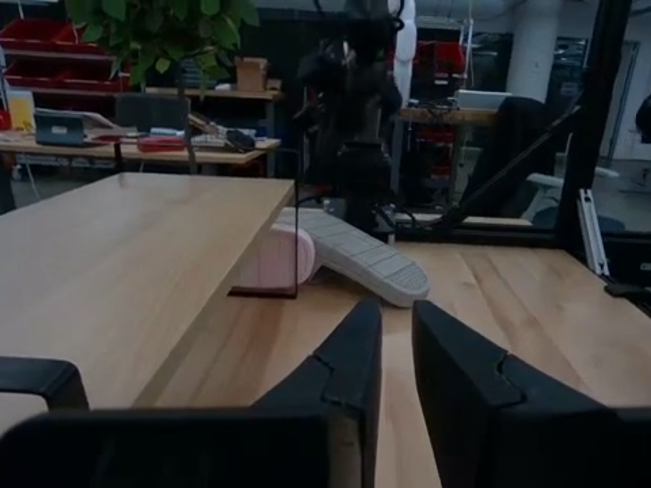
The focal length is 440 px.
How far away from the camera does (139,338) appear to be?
0.181 m

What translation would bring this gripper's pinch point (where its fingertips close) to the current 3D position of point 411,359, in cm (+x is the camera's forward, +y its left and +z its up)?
(32.1, -6.8, -9.5)

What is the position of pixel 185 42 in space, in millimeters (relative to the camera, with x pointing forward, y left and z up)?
(538, 167, 241)

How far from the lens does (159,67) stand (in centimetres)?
55.6

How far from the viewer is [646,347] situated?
465 mm

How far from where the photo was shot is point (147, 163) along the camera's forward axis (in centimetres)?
242.3

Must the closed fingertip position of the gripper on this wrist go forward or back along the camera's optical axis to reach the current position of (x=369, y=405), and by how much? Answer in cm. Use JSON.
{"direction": "back", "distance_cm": 3.8}

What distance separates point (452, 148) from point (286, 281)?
10.300ft

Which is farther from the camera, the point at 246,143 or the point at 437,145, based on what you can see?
the point at 437,145

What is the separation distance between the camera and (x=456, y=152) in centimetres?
333.1

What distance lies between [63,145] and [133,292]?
263.1 centimetres

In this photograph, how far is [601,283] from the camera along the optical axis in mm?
637

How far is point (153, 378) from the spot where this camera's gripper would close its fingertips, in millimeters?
97

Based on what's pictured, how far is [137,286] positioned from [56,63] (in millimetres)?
4578

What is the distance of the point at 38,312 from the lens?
19.8 cm

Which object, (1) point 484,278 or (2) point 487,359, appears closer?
(2) point 487,359

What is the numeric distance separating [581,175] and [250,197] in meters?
0.619

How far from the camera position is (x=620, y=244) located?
0.763 m

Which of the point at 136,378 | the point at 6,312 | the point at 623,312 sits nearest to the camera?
the point at 136,378

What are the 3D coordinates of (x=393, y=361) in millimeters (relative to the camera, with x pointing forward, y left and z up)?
(426, -68, -115)

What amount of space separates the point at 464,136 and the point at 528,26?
205.9 cm

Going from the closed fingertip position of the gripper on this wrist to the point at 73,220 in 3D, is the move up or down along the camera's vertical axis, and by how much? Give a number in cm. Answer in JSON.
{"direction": "up", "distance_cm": 3.7}

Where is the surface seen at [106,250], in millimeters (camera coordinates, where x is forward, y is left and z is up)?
(269, 129, -4)

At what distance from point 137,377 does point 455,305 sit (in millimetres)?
454

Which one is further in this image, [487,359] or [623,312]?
[623,312]

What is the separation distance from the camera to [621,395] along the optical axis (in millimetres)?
383

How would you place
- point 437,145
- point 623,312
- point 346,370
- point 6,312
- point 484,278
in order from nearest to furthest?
point 346,370 < point 6,312 < point 623,312 < point 484,278 < point 437,145
